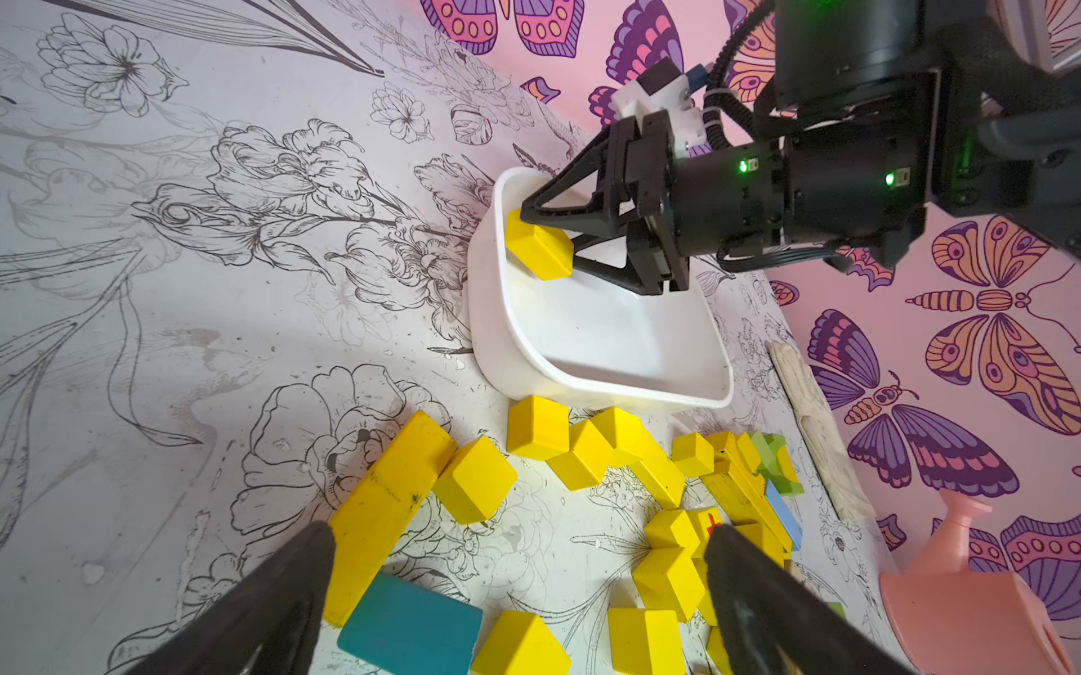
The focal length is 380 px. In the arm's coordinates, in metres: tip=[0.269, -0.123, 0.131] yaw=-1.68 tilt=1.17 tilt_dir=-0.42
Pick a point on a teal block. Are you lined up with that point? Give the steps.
Teal block: pixel (410, 625)
Spot straight below the gripper: (382, 572)
Gap right in the picture ≈ 0.014 m
Gap up in the picture ≈ -0.018 m
Picture right, in the arm's axes = (cos(yaw), sin(yaw)) = (cos(-1.68), sin(-1.68)) = (-0.109, -0.994)
Picture up, in the arm's axes = (-sin(yaw), cos(yaw)) = (0.994, -0.109)
Move = gap right * picture right + gap up * picture up = 0.014 * (-0.109, -0.994) + (-0.018) * (0.994, -0.109) = (-0.019, -0.012) m
Target = tip + move = (0.269, -0.123) + (-0.019, -0.012) = (0.250, -0.135) m
Distance to move = sqrt((-0.019)^2 + (-0.012)^2) = 0.022 m
Lined up (within 0.02 m)? 0.022 >= 0.02, so no
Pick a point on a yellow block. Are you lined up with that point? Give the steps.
Yellow block: pixel (538, 248)
Spot straight below the gripper: (382, 572)
Gap right in the picture ≈ 0.071 m
Gap up in the picture ≈ 0.206 m
Picture right, in the arm's axes = (cos(yaw), sin(yaw)) = (cos(-1.68), sin(-1.68)) = (-0.109, -0.994)
Picture up, in the arm's axes = (-sin(yaw), cos(yaw)) = (0.994, -0.109)
Move = gap right * picture right + gap up * picture up = 0.071 * (-0.109, -0.994) + 0.206 * (0.994, -0.109) = (0.197, -0.093) m
Target = tip + move = (0.269, -0.123) + (0.197, -0.093) = (0.466, -0.216) m
Distance to move = sqrt(0.197^2 + (-0.093)^2) = 0.218 m
Lined up (within 0.02 m)? 0.218 >= 0.02, so no
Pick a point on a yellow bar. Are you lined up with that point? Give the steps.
Yellow bar: pixel (386, 502)
Spot straight below the gripper: (382, 572)
Gap right in the picture ≈ -0.004 m
Gap up in the picture ≈ 0.027 m
Picture right, in the arm's axes = (cos(yaw), sin(yaw)) = (cos(-1.68), sin(-1.68)) = (-0.109, -0.994)
Picture up, in the arm's axes = (-sin(yaw), cos(yaw)) = (0.994, -0.109)
Move = gap right * picture right + gap up * picture up = -0.004 * (-0.109, -0.994) + 0.027 * (0.994, -0.109) = (0.027, 0.001) m
Target = tip + move = (0.269, -0.123) + (0.027, 0.001) = (0.296, -0.122) m
Distance to move = sqrt(0.027^2 + 0.001^2) = 0.027 m
Lined up (within 0.02 m)? 0.027 >= 0.02, so no
